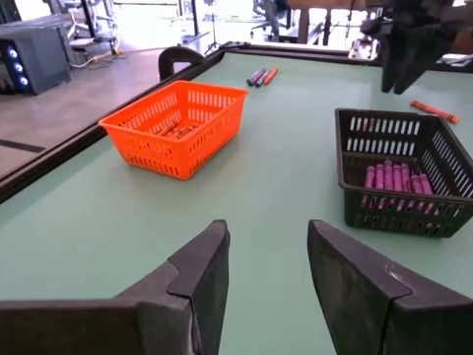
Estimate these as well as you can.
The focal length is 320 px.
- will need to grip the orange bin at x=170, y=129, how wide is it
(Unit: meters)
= 0.172
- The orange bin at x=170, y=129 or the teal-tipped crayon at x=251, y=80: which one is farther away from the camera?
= teal-tipped crayon
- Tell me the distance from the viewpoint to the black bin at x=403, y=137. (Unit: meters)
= 0.374
